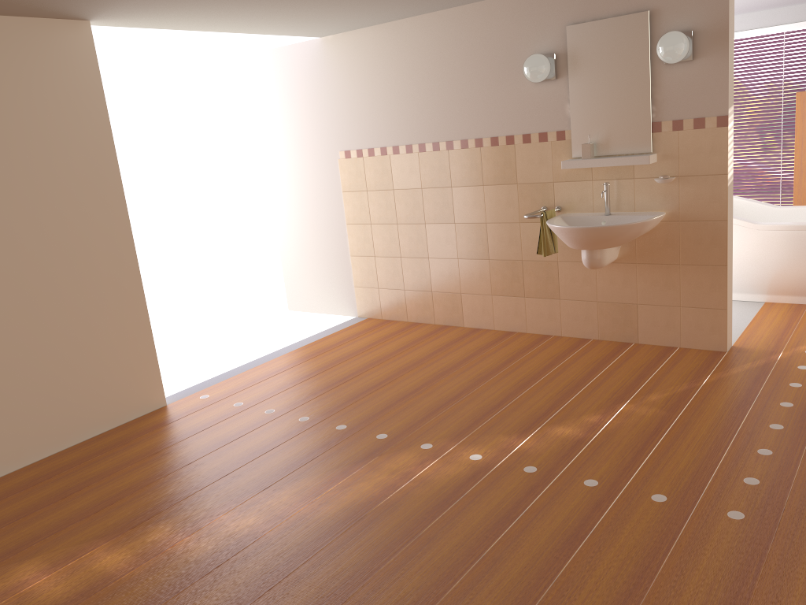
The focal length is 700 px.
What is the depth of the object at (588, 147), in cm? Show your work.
Edges: (588, 135), (588, 159)
True size ≈ 14.6 cm
Size in the image = 159 - 135 = 24 px
Distance from the camera = focal length × true size / size in the image = 700 × 14.6 / 24 = 425.8 cm
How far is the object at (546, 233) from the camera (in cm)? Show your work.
Edges: (545, 210), (547, 256)
True size ≈ 29.9 cm
Size in the image = √((547 - 545)² + (256 - 210)²) = 46 px
Distance from the camera = focal length × true size / size in the image = 700 × 29.9 / 46 = 455.0 cm
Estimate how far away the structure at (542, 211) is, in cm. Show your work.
Edges: (523, 216), (560, 206)
True size ≈ 25.0 cm
Size in the image = √((560 - 523)² + (216 - 206)²) = 38 px
Distance from the camera = focal length × true size / size in the image = 700 × 25.0 / 38 = 460.5 cm
